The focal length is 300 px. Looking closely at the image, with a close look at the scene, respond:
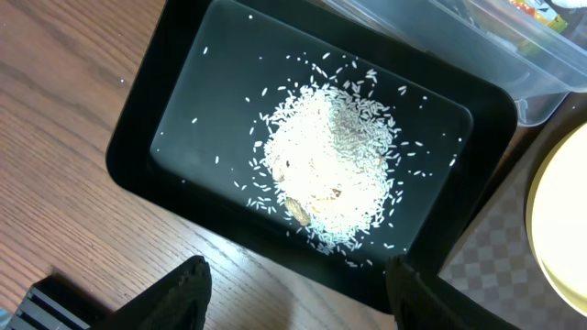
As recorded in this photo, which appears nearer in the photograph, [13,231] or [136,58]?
[136,58]

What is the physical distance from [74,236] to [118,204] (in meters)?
0.06

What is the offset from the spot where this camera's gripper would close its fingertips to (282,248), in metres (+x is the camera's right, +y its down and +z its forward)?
(-0.011, 0.037, 0.158)

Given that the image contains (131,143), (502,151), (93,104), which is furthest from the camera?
(93,104)

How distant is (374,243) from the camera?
0.26 meters

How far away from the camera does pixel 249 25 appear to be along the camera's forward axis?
255 millimetres

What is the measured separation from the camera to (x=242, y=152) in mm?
262

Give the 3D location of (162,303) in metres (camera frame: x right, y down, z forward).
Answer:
(-0.029, 0.030, 0.065)

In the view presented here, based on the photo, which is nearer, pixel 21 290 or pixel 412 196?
pixel 412 196

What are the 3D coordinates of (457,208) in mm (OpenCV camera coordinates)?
(126, 33, 232)

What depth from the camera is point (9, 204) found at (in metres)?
0.28

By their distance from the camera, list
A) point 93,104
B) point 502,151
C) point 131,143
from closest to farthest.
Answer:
point 502,151 → point 131,143 → point 93,104

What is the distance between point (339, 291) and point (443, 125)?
16.1 centimetres

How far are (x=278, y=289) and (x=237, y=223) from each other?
7.4cm

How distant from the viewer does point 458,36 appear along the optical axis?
0.20 meters

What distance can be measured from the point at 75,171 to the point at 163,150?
91 millimetres

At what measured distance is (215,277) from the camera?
0.28 m

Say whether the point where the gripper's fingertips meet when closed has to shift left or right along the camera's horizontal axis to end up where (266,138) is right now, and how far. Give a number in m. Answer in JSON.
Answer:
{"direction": "left", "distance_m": 0.025}

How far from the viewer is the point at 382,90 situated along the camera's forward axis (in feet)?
0.82

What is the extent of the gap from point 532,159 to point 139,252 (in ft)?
1.18

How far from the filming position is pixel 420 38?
0.23 m

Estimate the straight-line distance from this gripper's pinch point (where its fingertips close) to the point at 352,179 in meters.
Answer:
0.17

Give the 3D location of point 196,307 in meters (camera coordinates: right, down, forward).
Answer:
(-0.029, 0.041, 0.086)

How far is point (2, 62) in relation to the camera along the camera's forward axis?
275mm

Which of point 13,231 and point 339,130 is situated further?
point 13,231

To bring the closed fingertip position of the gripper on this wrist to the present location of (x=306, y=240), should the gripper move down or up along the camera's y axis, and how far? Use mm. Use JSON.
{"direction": "down", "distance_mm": 33}

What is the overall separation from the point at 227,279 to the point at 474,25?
27.6 centimetres
